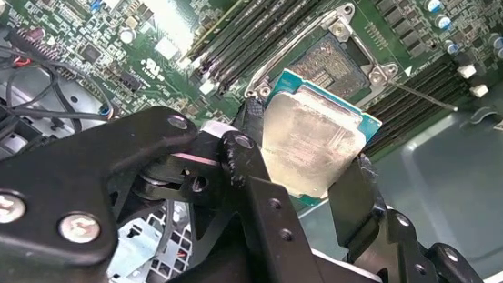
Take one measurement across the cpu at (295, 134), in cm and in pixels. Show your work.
Real size ≈ 4.1 cm
Edges: (263, 116), (348, 164)
Size in pixels = √((348 - 263)² + (164 - 116)²) = 98 px
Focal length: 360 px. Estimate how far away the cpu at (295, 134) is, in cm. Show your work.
Distance from the camera = focal length · real size / size in pixels = 360 · 4.1 / 98 = 15.1 cm
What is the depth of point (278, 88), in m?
0.135
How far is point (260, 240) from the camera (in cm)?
7.5
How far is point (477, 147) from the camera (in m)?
0.255
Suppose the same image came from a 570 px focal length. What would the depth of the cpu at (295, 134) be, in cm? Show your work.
Distance from the camera = focal length · real size / size in pixels = 570 · 4.1 / 98 = 23.8 cm
